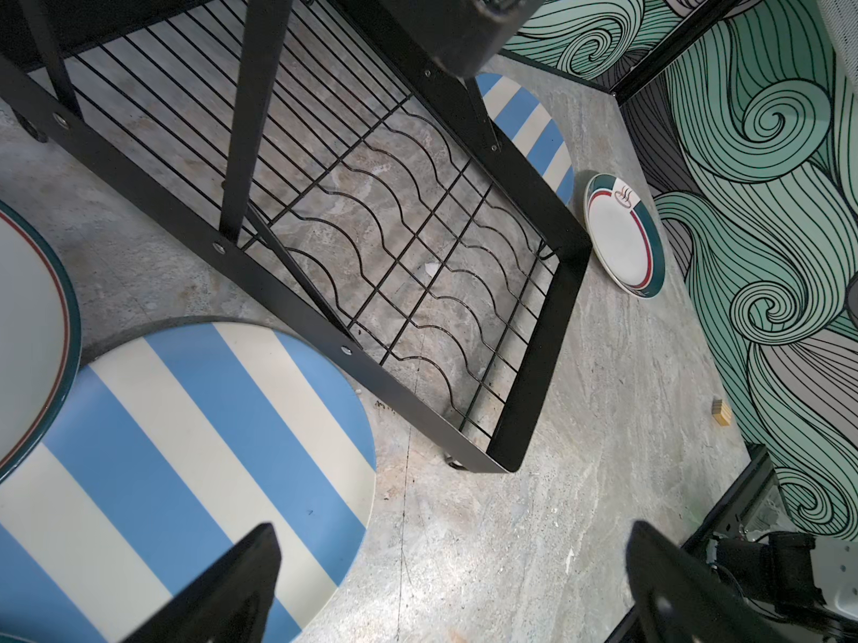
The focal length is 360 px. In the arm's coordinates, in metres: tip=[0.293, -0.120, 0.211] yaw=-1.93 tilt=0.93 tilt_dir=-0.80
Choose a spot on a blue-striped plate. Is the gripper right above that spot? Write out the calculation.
Blue-striped plate: at (207, 436)
Going straight down, the gripper lands at: (308, 497)
Offset right in the image ≈ -0.067 m
Offset up in the image ≈ 0.036 m
Image right, in the arm's axes = (cos(yaw), sin(yaw)) = (cos(-1.93), sin(-1.93)) = (-0.352, -0.936)
Image up, in the arm's axes = (-sin(yaw), cos(yaw)) = (0.936, -0.352)
Move = offset right * image right + offset up * image up = -0.067 * (-0.352, -0.936) + 0.036 * (0.936, -0.352) = (0.057, 0.050) m
New position = tip + move = (0.293, -0.120) + (0.057, 0.050) = (0.350, -0.070) m
Length of the move = sqrt(0.057^2 + 0.050^2) = 0.076 m
Lined up (within 0.02 m)? 0.076 >= 0.02, so no
